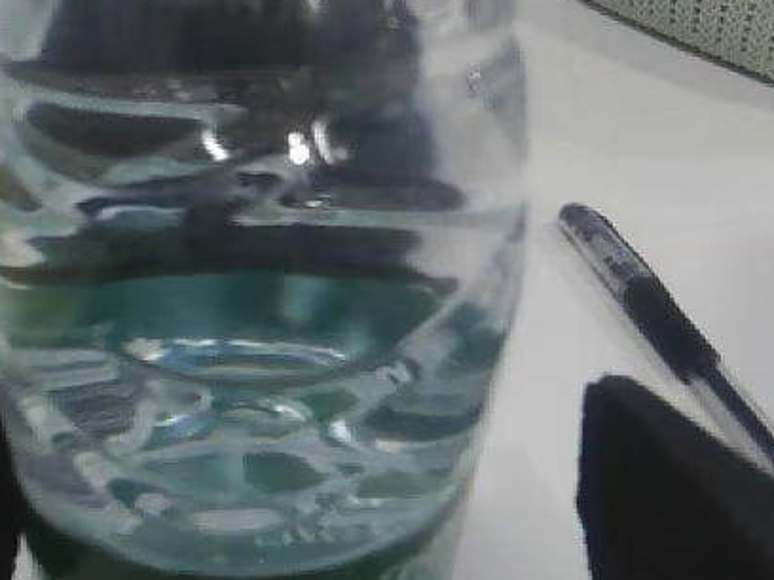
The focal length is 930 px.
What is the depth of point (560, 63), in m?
0.380
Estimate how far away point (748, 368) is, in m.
0.238
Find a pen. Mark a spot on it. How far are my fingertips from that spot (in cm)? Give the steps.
Where the fingertips would meet: pixel (304, 443), depth: about 12.0 cm
Pen: pixel (615, 262), depth: about 26.2 cm
Ahead = object depth - fingertip depth = 26.2 - 12.0 = 14.2 cm
Right of the fingertips: about 9.0 cm
Down from the fingertips: about -1.4 cm
Distance = sqrt(ahead^2 + right^2 + down^2) = sqrt(14.2^2 + 9.0^2 + (-1.4)^2) = 16.9 cm
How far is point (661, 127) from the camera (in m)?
0.340
